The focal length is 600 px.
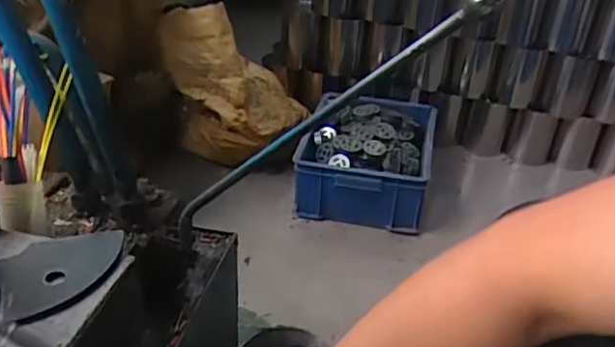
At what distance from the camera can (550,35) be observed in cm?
166.0

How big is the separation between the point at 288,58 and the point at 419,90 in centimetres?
51.5

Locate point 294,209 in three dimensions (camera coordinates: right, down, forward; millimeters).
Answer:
(-31, 87, 1447)

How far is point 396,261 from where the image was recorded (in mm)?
1249

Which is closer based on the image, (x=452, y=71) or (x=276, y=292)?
(x=276, y=292)

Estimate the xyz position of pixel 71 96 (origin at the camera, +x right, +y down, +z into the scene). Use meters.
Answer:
(-0.260, -0.085, 0.676)

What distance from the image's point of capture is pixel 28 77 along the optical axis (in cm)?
63.9

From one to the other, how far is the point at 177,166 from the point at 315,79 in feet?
1.570

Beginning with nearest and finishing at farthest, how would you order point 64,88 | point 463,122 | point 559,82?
point 64,88
point 559,82
point 463,122

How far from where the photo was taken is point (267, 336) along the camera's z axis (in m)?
0.791

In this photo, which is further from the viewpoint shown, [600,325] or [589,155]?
[589,155]

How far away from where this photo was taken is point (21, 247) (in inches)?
20.70

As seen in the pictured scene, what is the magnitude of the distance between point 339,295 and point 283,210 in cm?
39.5

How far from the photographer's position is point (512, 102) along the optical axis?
1860mm

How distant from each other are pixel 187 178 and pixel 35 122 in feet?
3.681

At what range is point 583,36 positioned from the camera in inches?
63.93

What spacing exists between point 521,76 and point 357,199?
0.760 meters

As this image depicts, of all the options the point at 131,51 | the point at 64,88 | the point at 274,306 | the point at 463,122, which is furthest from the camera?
the point at 463,122

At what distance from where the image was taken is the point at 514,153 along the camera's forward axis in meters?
1.787

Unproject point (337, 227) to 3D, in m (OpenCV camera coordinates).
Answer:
(0.073, 0.129, 1.419)

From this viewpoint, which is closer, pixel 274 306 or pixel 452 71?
pixel 274 306

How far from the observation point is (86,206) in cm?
72.3

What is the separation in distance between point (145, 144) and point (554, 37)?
116.0 cm
